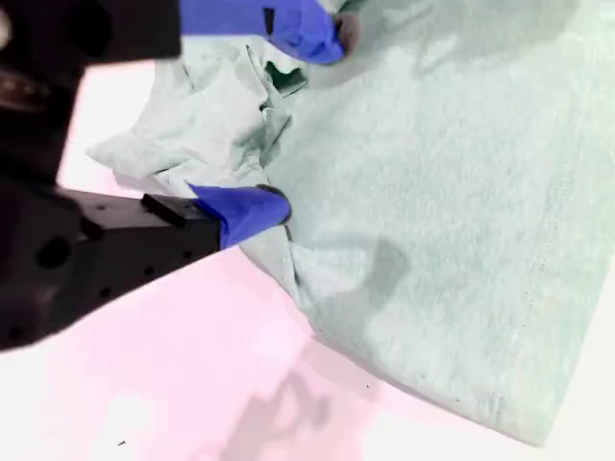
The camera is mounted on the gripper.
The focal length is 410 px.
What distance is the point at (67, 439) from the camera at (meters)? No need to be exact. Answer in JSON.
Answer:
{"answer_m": 0.25}
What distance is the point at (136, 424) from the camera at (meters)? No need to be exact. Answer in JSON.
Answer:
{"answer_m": 0.22}
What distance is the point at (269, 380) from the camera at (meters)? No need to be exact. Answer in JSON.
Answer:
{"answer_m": 0.19}
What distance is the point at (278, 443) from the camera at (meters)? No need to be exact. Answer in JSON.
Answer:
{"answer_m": 0.18}
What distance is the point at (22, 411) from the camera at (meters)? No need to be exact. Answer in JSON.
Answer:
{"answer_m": 0.27}
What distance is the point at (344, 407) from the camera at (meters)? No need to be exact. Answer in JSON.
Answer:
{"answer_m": 0.17}
